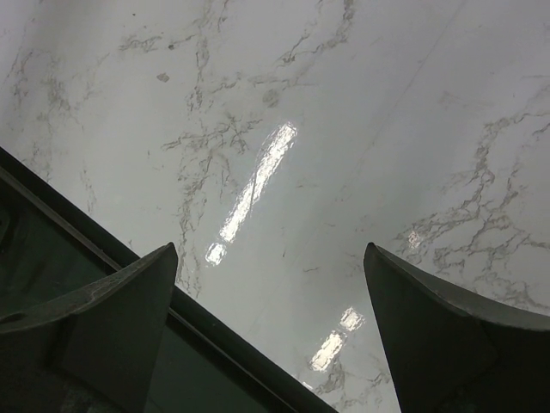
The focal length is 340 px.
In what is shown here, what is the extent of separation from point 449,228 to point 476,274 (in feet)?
0.11

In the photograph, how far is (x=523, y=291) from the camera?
0.686ft

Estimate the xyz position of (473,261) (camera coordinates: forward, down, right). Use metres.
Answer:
(0.216, 0.035, 0.130)

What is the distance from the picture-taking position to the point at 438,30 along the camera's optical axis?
21.3 cm

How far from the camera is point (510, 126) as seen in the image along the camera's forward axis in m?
0.20

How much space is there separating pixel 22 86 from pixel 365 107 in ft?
1.02

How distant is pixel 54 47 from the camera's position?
296 mm

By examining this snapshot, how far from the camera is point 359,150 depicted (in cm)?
23.1

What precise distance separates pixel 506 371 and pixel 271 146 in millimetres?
207

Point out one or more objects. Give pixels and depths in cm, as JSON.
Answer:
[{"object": "glossy table", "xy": [326, 112], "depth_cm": 23.5}]

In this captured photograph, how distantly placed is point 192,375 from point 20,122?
0.922 ft

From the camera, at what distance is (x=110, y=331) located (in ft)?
0.30

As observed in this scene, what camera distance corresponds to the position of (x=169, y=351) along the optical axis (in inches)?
11.08

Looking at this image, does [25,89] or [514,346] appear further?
[25,89]

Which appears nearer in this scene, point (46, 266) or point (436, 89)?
point (436, 89)

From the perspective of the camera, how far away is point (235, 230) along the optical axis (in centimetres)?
26.0

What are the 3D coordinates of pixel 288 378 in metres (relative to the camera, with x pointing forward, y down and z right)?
(0.259, 0.132, 0.012)

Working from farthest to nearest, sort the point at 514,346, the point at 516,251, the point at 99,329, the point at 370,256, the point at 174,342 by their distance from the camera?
the point at 174,342 → the point at 516,251 → the point at 370,256 → the point at 99,329 → the point at 514,346
